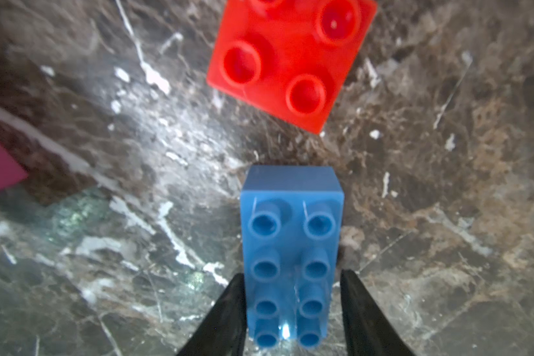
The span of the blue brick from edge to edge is three centimetres.
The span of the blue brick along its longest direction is six centimetres.
